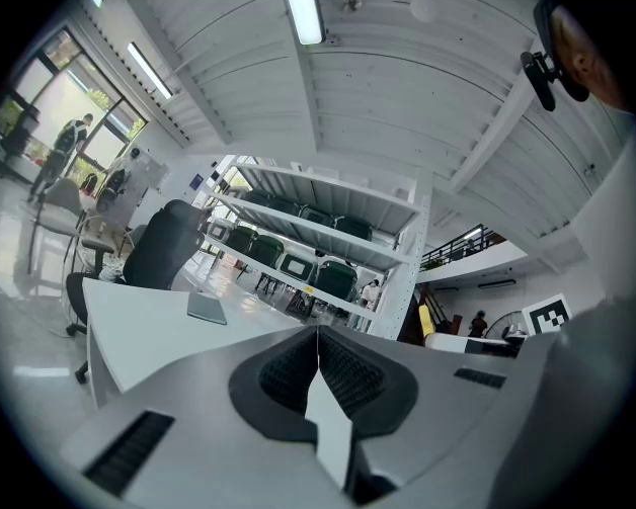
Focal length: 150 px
Operator: How much distance separates the camera from the spot at (303,244)? (Unit: centimetres) Format: JSON
Robot: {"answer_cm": 186}
Operator: Would the spot at (348,240) be more than 200 centimeters from the camera in this shot? Format: JSON
Robot: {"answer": false}
Operator: Report the depth value at the spot at (231,134). (Unit: centimetres) Format: JSON
Robot: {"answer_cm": 252}
Operator: The spot at (370,259) is how far from the camera? (Unit: centimetres) Format: JSON
Robot: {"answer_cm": 143}
Operator: Of the spot at (321,162) and the spot at (407,241), which lies nearer to the camera? Format: JSON
Robot: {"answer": "spot at (407,241)"}
Operator: Tell me the distance between the camera and the spot at (205,299). (Unit: centimetres) Format: JSON
Robot: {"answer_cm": 63}
Operator: Work out how far the spot at (303,244) is from the spot at (205,299). (Unit: centimetres) Format: JSON
Robot: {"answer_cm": 133}
